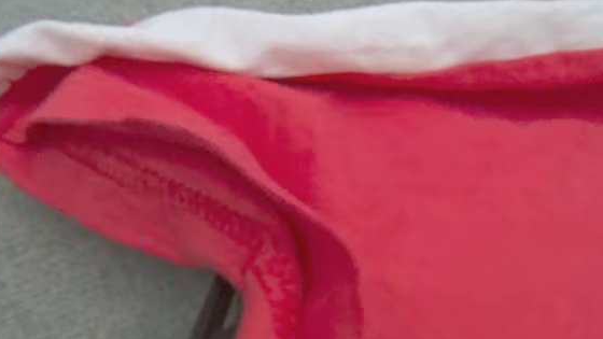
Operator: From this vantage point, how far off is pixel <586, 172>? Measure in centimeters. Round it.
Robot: 15 cm
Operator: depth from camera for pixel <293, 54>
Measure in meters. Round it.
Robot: 0.13 m
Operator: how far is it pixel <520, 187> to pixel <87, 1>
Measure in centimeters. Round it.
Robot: 15 cm
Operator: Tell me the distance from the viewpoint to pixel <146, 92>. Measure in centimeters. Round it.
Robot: 11 cm
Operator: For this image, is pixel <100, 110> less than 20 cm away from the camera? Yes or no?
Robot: yes
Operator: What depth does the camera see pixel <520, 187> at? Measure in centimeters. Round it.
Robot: 14 cm
